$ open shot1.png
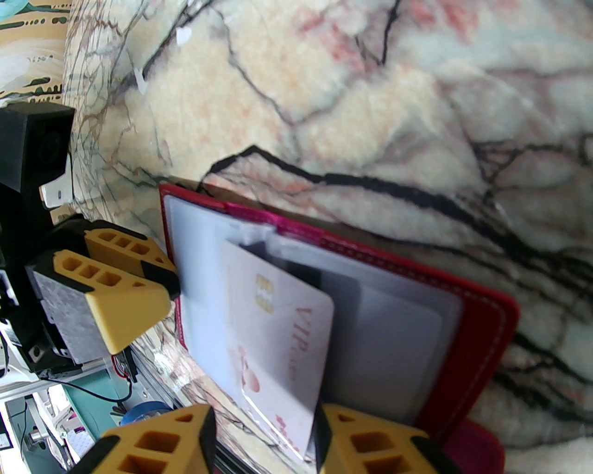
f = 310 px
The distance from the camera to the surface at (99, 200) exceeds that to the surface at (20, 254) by 17 cm.
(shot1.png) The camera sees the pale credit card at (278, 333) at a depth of 10 cm.
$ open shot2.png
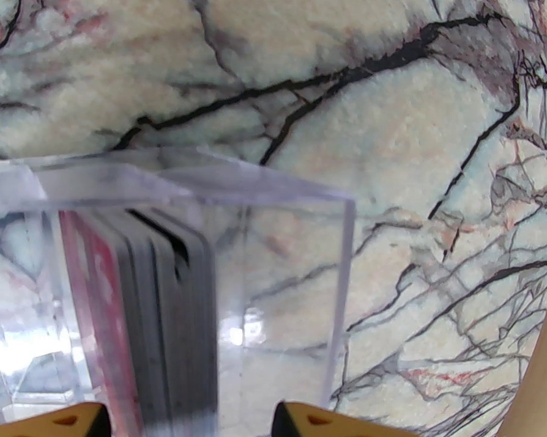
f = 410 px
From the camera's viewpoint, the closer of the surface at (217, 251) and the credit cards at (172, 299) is the credit cards at (172, 299).
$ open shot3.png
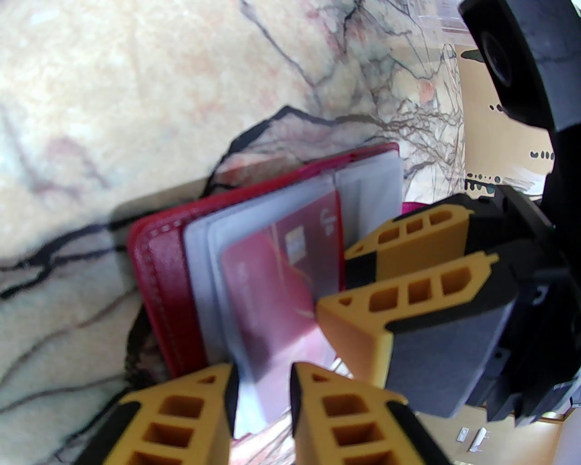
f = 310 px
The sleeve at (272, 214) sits 9 cm from the camera.
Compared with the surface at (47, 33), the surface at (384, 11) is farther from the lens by 11 cm.
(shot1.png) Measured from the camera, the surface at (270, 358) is 11 cm away.
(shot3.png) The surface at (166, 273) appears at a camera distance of 7 cm.
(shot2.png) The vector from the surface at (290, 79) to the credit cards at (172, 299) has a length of 9 cm.
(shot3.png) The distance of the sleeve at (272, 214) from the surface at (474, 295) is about 6 cm.
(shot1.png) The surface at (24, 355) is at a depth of 12 cm.
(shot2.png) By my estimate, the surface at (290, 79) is 14 cm from the camera.
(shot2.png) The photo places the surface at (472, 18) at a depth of 16 cm.
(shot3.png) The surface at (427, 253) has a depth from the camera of 11 cm.
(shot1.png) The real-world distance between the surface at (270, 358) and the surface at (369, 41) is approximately 11 cm.
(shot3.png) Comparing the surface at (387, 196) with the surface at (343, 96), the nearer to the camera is the surface at (343, 96).
